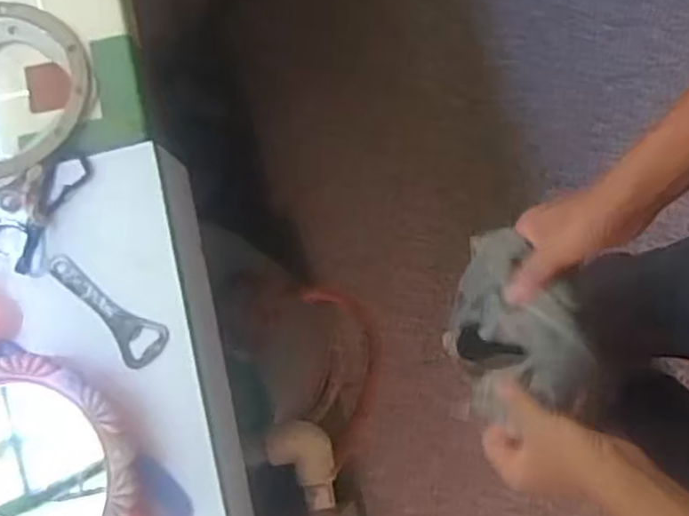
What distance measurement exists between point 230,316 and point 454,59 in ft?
3.247

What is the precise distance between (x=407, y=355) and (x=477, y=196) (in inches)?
15.03

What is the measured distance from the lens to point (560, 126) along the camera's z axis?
146.7 cm

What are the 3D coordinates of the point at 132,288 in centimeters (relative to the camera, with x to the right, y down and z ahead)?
(-15.2, 2.2, 53.6)

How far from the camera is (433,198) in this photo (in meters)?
1.448

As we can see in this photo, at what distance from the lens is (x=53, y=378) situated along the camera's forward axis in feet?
1.669

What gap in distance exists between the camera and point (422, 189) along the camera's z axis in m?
1.452

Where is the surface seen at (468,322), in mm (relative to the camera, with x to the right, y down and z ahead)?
(110, 57, 616)

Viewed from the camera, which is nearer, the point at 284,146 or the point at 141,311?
the point at 141,311

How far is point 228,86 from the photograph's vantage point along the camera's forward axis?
4.477 ft

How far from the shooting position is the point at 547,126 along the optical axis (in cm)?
147.2

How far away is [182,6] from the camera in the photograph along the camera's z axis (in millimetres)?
1257

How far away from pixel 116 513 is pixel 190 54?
973mm

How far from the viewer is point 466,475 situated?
1251 mm

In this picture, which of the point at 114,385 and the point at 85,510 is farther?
the point at 85,510

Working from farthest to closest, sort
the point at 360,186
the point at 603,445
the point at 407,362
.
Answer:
the point at 360,186
the point at 407,362
the point at 603,445

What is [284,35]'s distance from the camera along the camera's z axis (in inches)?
57.19

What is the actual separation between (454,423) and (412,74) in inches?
28.55

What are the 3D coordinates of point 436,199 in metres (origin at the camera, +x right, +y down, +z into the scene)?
(0.192, -0.120, 1.447)

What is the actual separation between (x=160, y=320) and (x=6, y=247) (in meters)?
0.130

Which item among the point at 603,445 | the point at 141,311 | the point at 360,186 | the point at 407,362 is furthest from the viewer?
the point at 360,186

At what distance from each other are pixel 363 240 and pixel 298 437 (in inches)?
30.29
